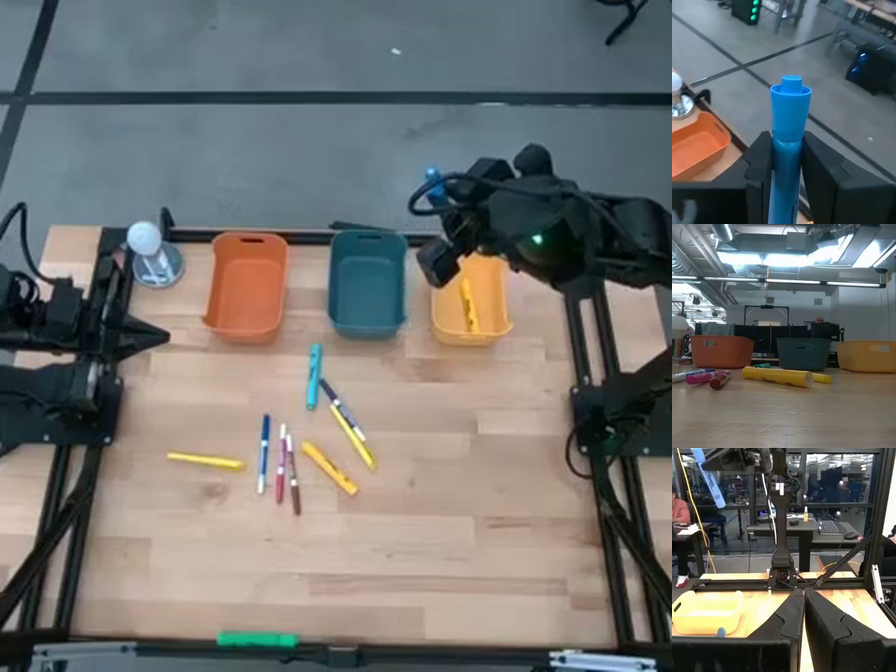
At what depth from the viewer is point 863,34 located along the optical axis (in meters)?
3.035

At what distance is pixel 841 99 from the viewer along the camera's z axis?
2.622m

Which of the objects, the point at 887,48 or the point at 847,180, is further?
the point at 887,48

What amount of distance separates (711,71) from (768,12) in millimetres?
2651

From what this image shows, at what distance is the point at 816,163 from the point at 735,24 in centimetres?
384.2

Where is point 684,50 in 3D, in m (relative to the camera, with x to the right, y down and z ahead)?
(-1.290, -0.797, 2.493)

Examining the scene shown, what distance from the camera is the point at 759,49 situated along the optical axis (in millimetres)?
3028

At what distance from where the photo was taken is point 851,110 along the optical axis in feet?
8.194

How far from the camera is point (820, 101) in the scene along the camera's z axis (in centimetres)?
246.2

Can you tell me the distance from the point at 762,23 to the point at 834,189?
4.154 metres

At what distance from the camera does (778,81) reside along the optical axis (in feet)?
8.335

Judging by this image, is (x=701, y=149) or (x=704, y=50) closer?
(x=701, y=149)

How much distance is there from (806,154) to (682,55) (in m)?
2.742

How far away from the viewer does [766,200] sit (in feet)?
0.238

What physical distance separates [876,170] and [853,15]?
2486mm

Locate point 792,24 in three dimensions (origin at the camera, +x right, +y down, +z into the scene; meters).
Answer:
(0.176, -1.788, 4.142)

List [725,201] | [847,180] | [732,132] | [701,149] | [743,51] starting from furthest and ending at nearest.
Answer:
[743,51]
[732,132]
[701,149]
[847,180]
[725,201]

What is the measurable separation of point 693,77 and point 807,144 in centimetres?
232.0

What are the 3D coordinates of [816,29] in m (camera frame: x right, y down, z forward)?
(0.650, -1.700, 4.219)

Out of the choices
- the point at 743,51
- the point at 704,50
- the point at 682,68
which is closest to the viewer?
the point at 682,68

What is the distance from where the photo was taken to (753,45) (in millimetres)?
3077

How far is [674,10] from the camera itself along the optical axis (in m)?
3.287

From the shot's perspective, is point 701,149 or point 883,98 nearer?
point 701,149
